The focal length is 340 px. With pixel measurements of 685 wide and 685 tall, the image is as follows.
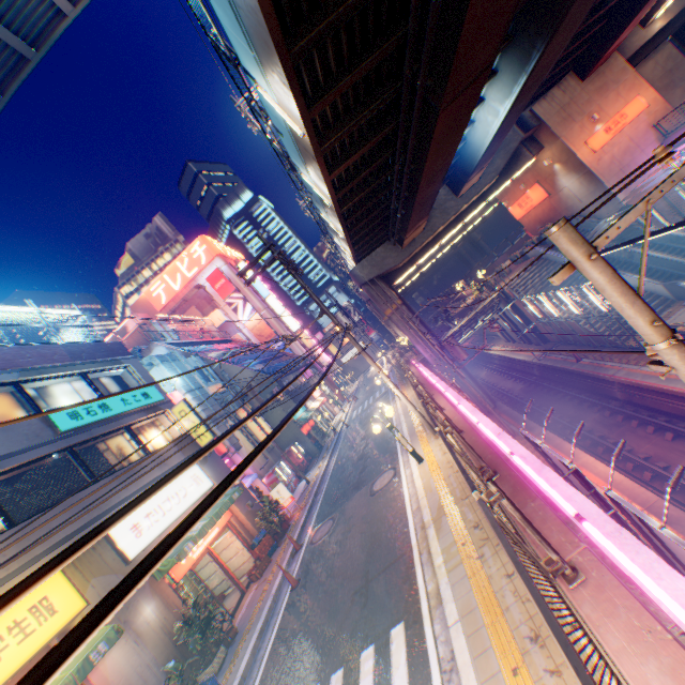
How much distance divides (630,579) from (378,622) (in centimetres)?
500

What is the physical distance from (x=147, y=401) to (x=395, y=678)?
1482cm

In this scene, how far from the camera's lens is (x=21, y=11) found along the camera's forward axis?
48.6 ft

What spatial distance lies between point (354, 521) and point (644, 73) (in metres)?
38.1

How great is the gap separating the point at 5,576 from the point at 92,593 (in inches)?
87.6

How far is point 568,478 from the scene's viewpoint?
8781 mm

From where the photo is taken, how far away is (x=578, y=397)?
21469mm

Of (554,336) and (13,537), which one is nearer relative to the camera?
(13,537)

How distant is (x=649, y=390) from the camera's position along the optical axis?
54.3ft

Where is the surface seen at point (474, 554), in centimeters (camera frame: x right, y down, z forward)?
(245, 393, 634)

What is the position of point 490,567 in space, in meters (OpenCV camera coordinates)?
(2.52, 3.84, 5.83)

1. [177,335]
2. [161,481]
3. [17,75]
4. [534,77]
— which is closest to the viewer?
[161,481]

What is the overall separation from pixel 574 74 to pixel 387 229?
17.2 metres

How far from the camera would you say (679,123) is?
23.5 metres

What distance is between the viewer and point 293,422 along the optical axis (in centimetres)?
2902

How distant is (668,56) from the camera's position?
2608 centimetres

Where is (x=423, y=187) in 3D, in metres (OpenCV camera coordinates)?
(3.70, -7.09, 15.70)

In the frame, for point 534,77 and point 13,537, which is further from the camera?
point 534,77

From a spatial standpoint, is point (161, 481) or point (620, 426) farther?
point (620, 426)

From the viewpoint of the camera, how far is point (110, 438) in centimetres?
1401

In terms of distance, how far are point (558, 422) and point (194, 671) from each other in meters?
21.2

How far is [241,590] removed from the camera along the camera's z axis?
13703 millimetres

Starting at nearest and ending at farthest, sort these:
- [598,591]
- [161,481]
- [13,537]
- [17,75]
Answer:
1. [161,481]
2. [598,591]
3. [13,537]
4. [17,75]
